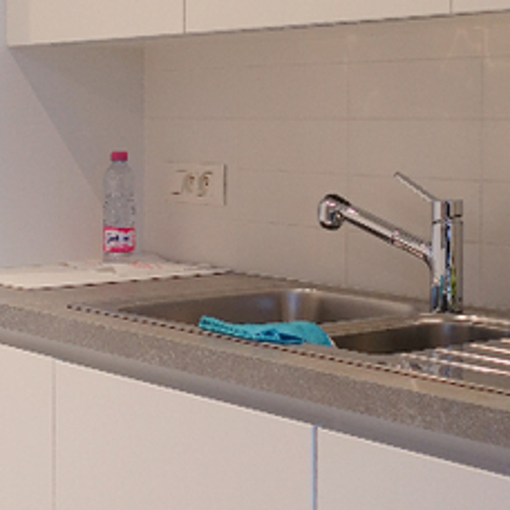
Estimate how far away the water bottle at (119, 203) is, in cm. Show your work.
Endpoints: (119, 150), (119, 256)
Real span ≈ 21.8 cm
Apparent span = 256 − 150 = 106 px
Focal length ≈ 1340 px
Depth = focal length × real span ÷ apparent span = 1340 × 21.8 ÷ 106 = 275.6 cm
